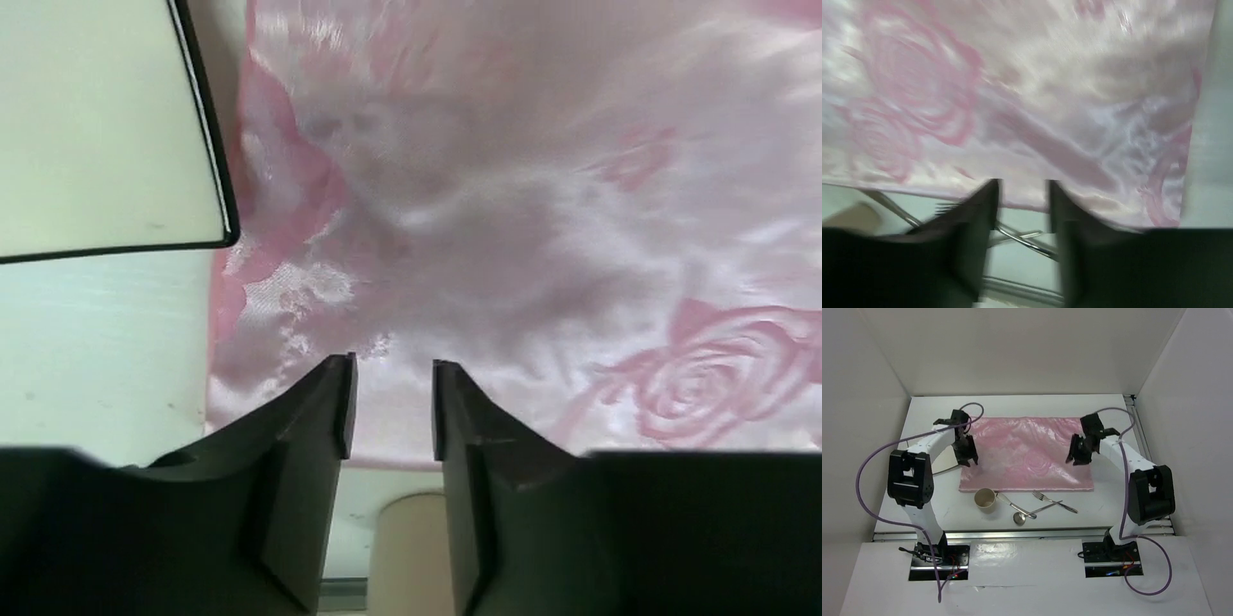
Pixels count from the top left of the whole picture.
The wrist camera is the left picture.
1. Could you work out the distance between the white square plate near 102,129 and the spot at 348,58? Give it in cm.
Roughly 7.0 cm in a straight line.
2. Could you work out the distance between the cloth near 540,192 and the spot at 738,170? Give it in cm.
Roughly 6.7 cm in a straight line.
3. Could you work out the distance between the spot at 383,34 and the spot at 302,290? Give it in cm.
Roughly 8.6 cm in a straight line.
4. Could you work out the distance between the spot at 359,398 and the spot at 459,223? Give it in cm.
Roughly 8.8 cm in a straight line.
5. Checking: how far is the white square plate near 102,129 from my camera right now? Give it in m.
Around 0.137 m.
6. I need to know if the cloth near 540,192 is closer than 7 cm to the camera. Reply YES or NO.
NO.
